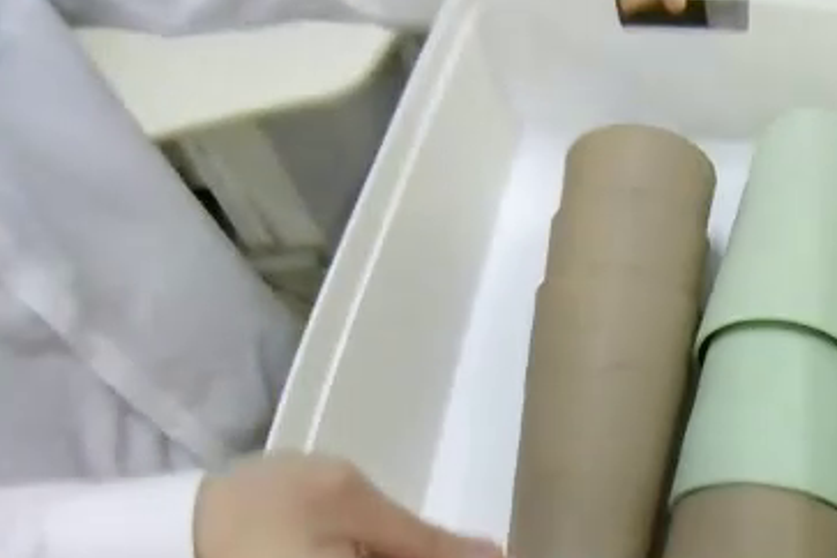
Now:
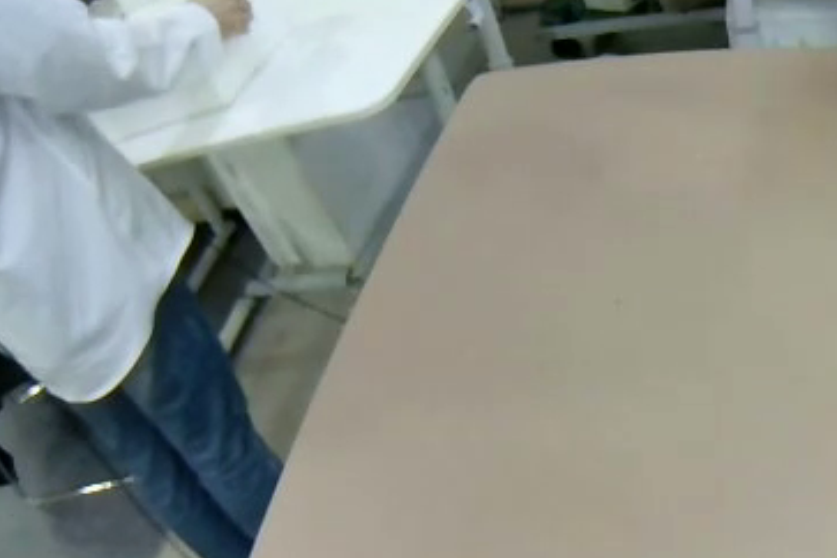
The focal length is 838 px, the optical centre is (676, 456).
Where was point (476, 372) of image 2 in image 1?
hidden
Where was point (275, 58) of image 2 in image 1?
[247, 39]
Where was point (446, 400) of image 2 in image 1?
hidden
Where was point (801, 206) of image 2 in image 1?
hidden
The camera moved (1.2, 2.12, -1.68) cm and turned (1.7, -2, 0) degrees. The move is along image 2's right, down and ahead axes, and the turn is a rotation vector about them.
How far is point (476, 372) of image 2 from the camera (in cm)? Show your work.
Same point in image 1: hidden, so can't triangulate
Estimated depth ≈ 66.5 cm
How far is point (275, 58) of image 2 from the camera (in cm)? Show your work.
Same point in image 1: (247, 39)
Lens distortion: too large to triangulate
Estimated depth ≈ 117.0 cm
